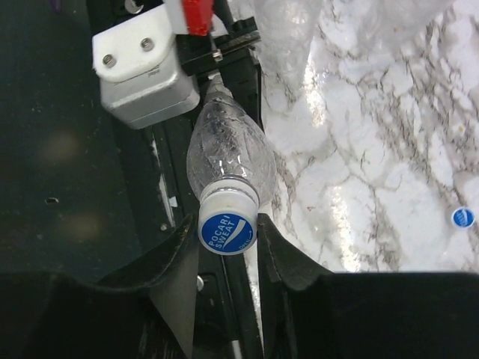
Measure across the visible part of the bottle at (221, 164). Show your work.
Physical size ~ 5.6 cm
Edge pixels: (187, 171), (273, 156)
Size in pixels = sqrt((273 - 187)**2 + (171 - 156)**2) = 87 px
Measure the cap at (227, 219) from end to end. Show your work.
Physical size ~ 3.7 cm
Edge pixels: (225, 254), (231, 178)
Size in pixels = sqrt((231 - 225)**2 + (254 - 178)**2) = 76 px
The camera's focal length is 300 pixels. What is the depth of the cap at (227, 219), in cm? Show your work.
Depth = focal length * physical size / size in pixels = 300 * 3.7 / 76 = 14.6 cm
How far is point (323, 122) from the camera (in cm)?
41.2
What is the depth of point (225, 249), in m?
0.141
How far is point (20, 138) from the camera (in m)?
0.479
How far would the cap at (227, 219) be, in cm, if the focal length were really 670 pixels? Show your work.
Depth = focal length * physical size / size in pixels = 670 * 3.7 / 76 = 32.6 cm
